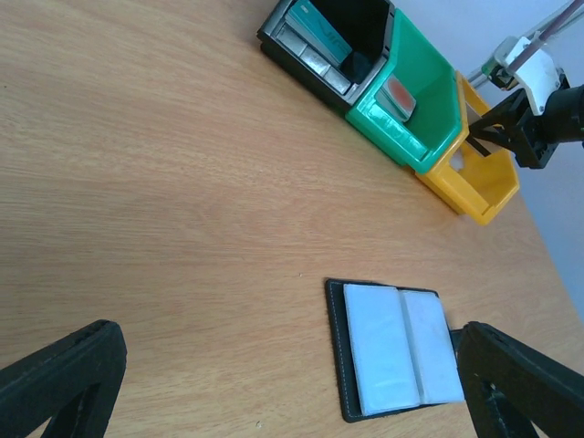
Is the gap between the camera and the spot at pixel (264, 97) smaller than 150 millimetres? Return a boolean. False
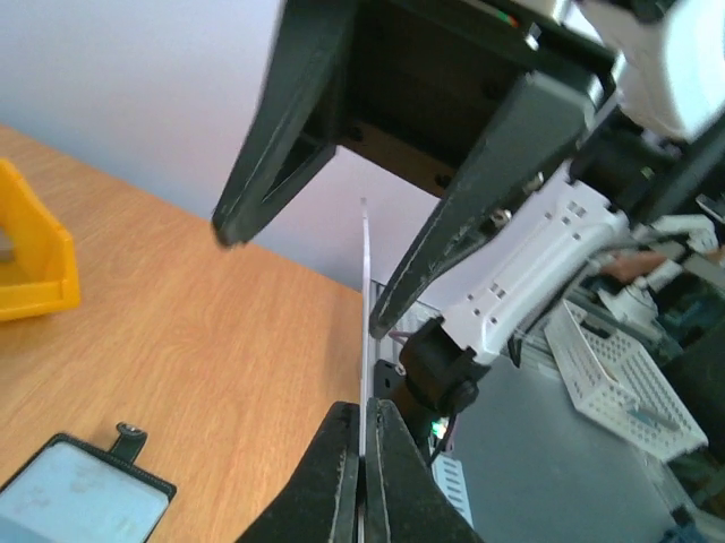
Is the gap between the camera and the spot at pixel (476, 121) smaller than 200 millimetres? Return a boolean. True
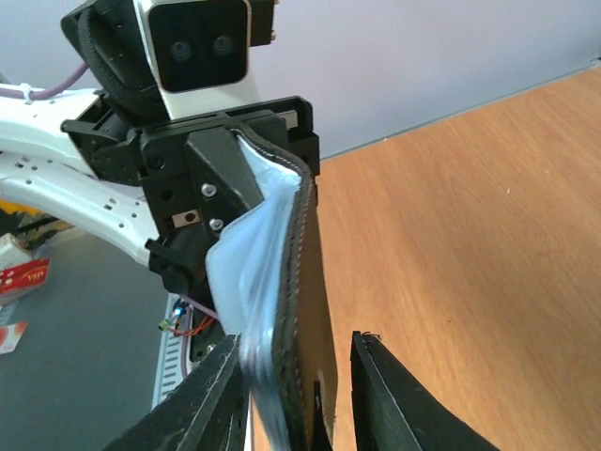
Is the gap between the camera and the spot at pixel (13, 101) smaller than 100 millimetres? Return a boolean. False
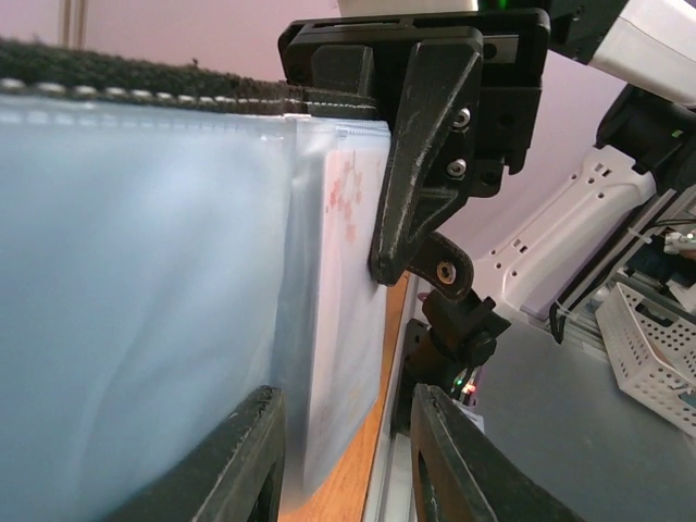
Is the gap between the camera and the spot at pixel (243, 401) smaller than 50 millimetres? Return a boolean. False
